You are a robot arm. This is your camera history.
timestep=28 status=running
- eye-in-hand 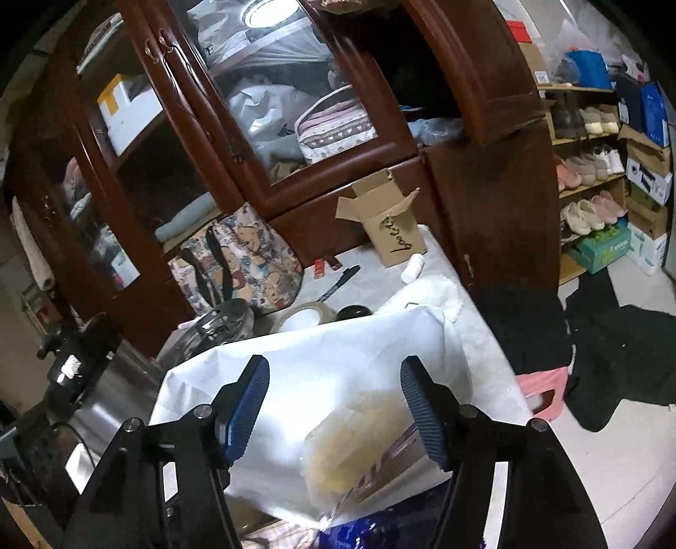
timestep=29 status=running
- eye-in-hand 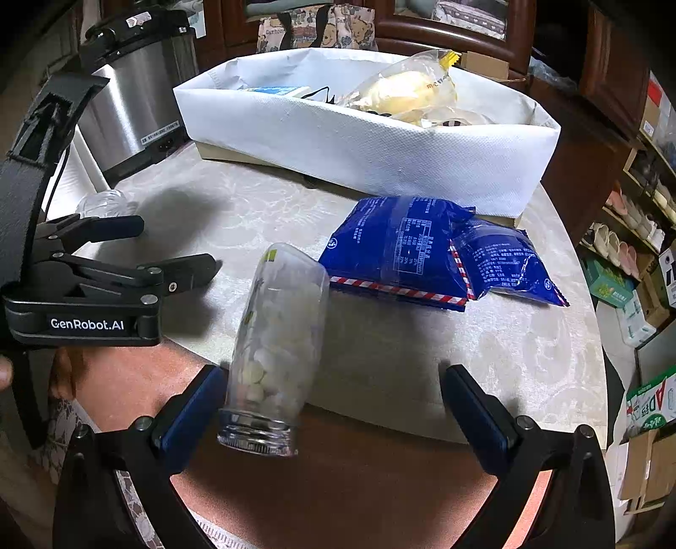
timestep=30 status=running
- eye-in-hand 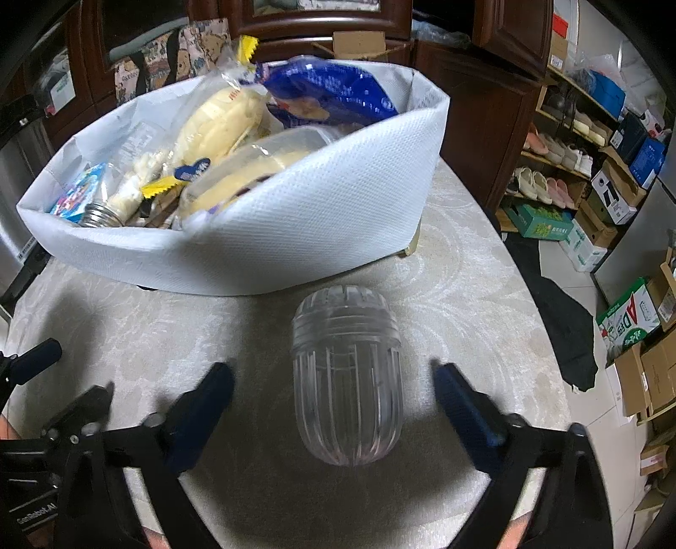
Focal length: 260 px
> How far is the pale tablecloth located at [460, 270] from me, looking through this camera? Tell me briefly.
Depth: 15.1 cm.
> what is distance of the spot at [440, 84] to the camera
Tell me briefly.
39.4 cm.
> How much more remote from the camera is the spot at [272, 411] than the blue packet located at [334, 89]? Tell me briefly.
2.4 cm, approximately.
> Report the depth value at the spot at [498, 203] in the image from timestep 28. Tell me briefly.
About 51.1 cm from the camera.
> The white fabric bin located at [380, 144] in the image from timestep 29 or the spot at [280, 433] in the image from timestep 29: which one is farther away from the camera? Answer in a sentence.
That's the white fabric bin located at [380, 144] in the image from timestep 29.
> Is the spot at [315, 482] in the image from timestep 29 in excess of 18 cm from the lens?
no
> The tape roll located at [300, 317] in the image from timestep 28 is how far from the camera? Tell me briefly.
Around 40.9 cm.
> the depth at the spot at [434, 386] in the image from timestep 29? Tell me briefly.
Roughly 10.8 cm.
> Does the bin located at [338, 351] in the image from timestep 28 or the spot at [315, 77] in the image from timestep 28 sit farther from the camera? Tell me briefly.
Farther: the spot at [315, 77] in the image from timestep 28
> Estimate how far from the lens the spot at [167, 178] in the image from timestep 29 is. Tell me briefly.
Somewhere near 22.7 cm.
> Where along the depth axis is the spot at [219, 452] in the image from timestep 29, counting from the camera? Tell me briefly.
Depth: 9.0 cm.
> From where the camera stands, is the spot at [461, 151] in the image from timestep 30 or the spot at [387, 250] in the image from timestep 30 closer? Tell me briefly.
Closer: the spot at [387, 250] in the image from timestep 30
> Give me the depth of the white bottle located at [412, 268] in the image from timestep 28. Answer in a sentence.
The white bottle located at [412, 268] in the image from timestep 28 sits about 40.2 cm away.
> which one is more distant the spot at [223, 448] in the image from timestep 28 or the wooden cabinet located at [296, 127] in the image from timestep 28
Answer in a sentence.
The wooden cabinet located at [296, 127] in the image from timestep 28, it's more distant.
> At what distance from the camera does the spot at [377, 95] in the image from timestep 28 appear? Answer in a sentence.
I'd estimate 41.7 cm.
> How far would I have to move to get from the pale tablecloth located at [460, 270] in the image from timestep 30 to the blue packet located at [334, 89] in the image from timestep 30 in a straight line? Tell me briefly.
Around 12.6 cm, point to point.
